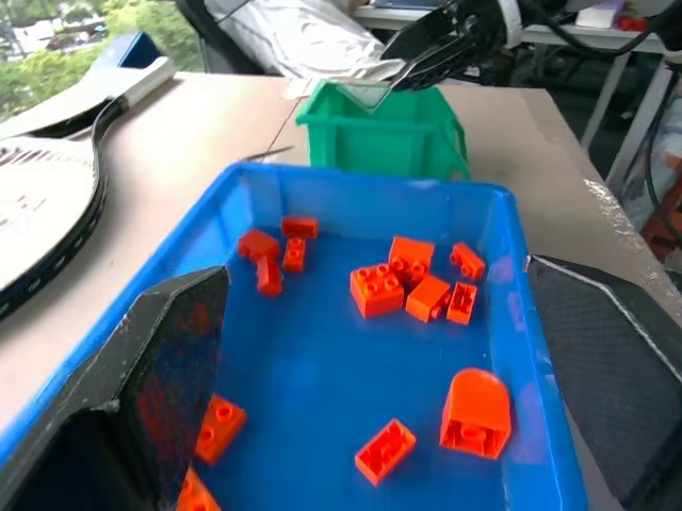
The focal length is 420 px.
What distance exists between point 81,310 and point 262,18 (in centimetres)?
96.1

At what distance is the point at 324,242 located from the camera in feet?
1.165

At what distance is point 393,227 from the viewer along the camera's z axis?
349 millimetres

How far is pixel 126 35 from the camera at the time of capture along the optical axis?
1.063 m

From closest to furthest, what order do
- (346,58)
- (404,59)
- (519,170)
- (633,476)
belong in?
1. (633,476)
2. (404,59)
3. (519,170)
4. (346,58)

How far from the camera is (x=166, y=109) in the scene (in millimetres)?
606

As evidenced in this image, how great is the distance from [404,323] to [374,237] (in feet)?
0.311

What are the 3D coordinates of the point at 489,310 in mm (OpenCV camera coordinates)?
(102, 36, 291)

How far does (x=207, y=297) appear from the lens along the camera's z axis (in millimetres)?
84

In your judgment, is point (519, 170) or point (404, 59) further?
point (519, 170)

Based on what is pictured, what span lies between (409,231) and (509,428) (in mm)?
182

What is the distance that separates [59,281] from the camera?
0.327 meters

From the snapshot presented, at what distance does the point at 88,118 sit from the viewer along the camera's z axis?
545mm

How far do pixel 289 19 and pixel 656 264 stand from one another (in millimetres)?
975

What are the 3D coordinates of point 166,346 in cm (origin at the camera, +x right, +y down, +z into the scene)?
(-2.8, 1.4, 6.6)

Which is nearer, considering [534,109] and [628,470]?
[628,470]

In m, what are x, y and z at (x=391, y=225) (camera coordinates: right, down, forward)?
(0.041, -0.027, 0.348)

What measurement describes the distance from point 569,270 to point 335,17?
3.745 ft

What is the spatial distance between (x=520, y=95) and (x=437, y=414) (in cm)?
57.5

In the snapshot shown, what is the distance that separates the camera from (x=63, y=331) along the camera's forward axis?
0.289 m

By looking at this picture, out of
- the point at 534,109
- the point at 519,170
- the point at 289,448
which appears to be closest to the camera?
the point at 289,448

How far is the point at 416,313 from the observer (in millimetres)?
289

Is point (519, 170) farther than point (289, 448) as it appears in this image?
Yes
